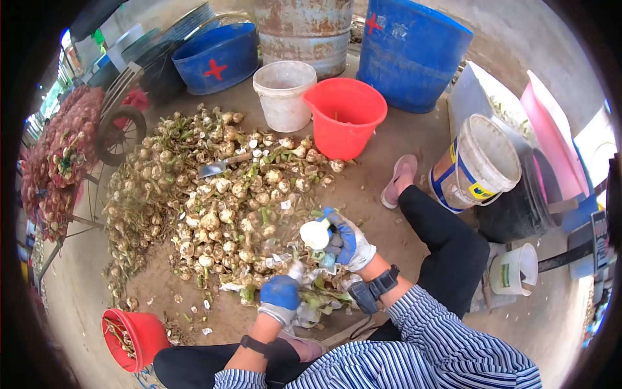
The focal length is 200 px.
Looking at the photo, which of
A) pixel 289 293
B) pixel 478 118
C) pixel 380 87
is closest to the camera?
pixel 289 293

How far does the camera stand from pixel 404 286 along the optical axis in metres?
0.330

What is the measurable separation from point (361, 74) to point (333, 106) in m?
0.529

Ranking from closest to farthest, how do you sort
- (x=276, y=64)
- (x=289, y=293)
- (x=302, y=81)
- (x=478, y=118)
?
(x=289, y=293)
(x=478, y=118)
(x=276, y=64)
(x=302, y=81)

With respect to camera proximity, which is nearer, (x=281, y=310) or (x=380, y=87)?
(x=281, y=310)

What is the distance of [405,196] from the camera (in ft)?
2.109

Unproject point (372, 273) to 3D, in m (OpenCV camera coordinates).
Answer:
(0.100, 0.130, 0.347)

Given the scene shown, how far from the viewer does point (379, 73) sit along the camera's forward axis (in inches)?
33.22

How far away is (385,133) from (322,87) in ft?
1.318

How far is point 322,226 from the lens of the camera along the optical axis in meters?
0.362

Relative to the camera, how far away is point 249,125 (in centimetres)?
89.3

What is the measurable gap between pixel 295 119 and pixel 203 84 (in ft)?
2.281

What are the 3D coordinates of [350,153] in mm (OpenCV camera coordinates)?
(119, -191, 741)

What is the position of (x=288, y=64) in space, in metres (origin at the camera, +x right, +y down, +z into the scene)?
(-0.137, -0.620, 0.729)

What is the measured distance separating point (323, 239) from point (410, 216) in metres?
0.383

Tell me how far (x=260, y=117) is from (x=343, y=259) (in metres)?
0.828

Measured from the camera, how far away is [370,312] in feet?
1.077

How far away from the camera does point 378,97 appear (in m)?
0.643

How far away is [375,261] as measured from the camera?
0.356m

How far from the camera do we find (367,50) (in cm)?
80.5

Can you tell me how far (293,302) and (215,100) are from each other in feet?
3.927

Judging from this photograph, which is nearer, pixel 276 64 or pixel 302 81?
pixel 276 64

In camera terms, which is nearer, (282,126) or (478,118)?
(478,118)
